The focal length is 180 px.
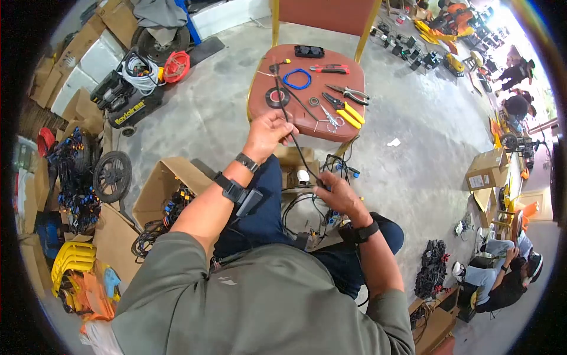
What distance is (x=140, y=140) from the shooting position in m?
0.971

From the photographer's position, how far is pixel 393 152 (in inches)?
39.12

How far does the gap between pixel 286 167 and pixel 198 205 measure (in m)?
0.674

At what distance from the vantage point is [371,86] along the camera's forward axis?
102.5 centimetres

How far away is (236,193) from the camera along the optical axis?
0.352m

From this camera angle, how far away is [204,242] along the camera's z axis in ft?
1.057

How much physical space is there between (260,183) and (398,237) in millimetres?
457

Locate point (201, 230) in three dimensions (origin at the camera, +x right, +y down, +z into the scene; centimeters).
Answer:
(-16.8, 9.7, 31.7)

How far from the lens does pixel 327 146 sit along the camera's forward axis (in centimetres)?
102.6

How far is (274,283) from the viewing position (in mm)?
252

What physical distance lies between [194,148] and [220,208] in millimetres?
803

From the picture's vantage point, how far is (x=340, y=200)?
1.364 ft

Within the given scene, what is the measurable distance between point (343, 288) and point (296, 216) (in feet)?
1.693

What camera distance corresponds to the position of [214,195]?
335mm

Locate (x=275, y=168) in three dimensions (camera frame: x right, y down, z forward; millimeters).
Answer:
(-33, -31, 482)

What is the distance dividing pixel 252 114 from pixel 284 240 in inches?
15.56

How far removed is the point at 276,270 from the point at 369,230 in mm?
229

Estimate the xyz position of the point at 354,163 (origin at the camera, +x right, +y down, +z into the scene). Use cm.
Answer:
(37.1, -9.8, 97.4)
